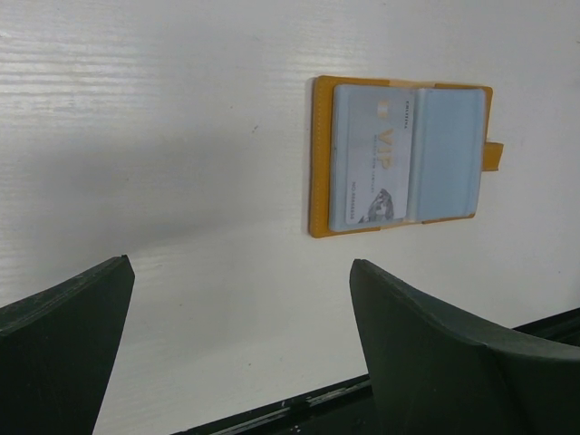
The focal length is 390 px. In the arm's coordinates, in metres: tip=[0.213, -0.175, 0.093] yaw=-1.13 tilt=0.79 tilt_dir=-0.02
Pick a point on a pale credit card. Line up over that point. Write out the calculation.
Pale credit card: at (381, 106)
Where the gripper would land: (186, 223)
Offset right in the image ≈ 0.129 m
Offset up in the image ≈ 0.069 m
Image right, in the arm's axes = (cos(yaw), sin(yaw)) = (cos(-1.13), sin(-1.13)) = (0.427, -0.904)
Image up, in the arm's axes = (-sin(yaw), cos(yaw)) = (0.904, 0.427)
Move = offset right × image right + offset up × image up = 0.129 × (0.427, -0.904) + 0.069 × (0.904, 0.427) = (0.117, -0.087) m
Goal = tip + move = (0.213, -0.175) + (0.117, -0.087) = (0.330, -0.262) m
Distance to move = √(0.117² + (-0.087)²) = 0.146 m
Lined up before moving (within 0.02 m)? 0.146 ≥ 0.02, so no
